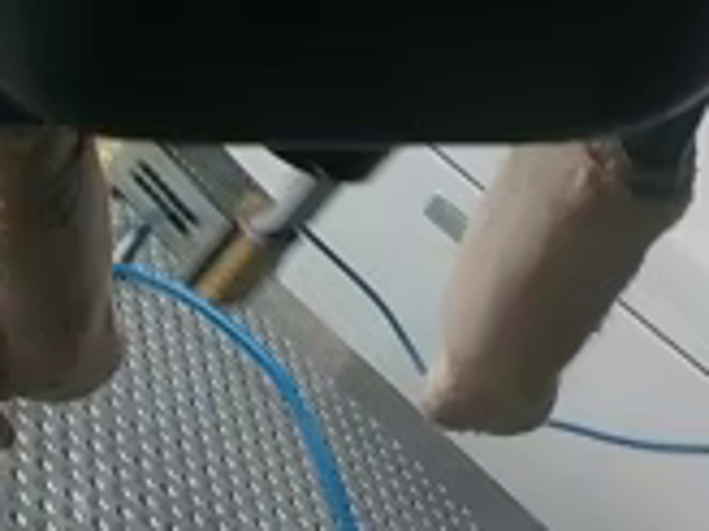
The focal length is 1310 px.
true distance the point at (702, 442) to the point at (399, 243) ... 35.8 cm
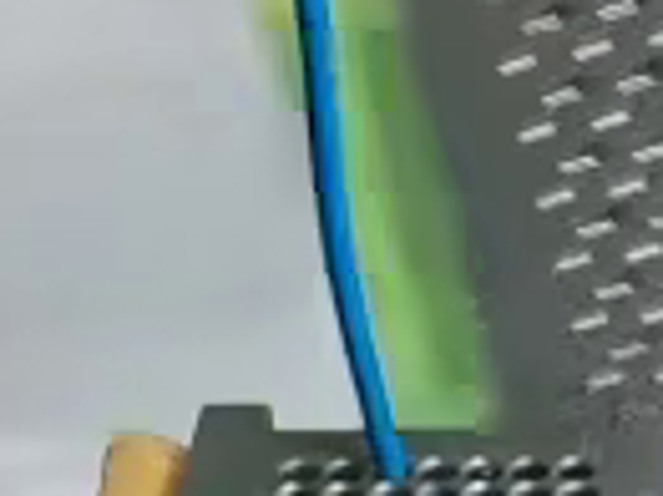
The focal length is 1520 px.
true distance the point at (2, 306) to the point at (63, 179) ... 6.5 cm
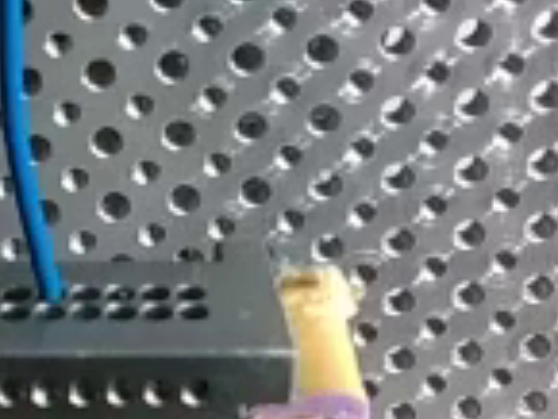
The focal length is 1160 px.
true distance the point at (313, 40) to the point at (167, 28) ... 4.1 cm
